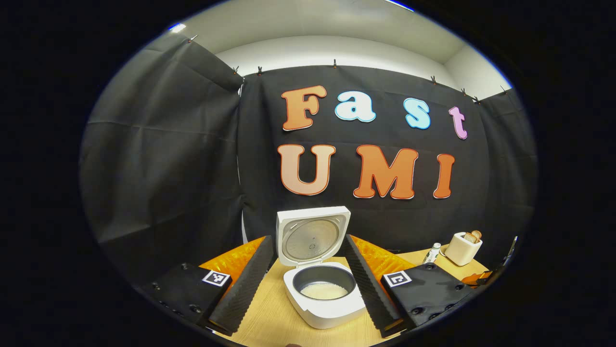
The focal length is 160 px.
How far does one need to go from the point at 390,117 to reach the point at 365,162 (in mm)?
351

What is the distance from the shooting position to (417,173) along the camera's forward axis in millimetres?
728

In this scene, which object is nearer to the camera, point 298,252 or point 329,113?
point 298,252

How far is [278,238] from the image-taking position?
398 millimetres

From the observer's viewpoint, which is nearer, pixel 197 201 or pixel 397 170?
pixel 197 201

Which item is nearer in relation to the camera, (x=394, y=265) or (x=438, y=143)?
(x=394, y=265)

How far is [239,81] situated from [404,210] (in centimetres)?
147.3

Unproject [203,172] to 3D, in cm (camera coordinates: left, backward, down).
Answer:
(53.0, -63.5, -1.7)

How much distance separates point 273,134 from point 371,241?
3.104 ft

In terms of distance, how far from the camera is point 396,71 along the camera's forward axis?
73.3 centimetres

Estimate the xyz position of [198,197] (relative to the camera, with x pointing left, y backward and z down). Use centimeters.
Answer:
(53.4, -58.8, 12.2)

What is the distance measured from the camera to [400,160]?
741 mm

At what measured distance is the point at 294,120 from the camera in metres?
0.85

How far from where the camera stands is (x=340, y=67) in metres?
0.79

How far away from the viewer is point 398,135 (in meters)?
0.74

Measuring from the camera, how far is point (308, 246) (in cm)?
45.7

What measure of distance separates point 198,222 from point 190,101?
0.67 meters

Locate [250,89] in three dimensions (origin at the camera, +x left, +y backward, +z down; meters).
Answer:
(0.422, -0.879, -0.696)

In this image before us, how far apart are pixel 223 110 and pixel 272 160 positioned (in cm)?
49.0

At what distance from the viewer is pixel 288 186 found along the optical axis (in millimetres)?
885

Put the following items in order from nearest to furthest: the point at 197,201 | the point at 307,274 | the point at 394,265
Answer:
the point at 394,265, the point at 307,274, the point at 197,201

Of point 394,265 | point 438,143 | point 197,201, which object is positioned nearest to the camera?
point 394,265

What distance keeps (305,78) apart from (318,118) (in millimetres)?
369
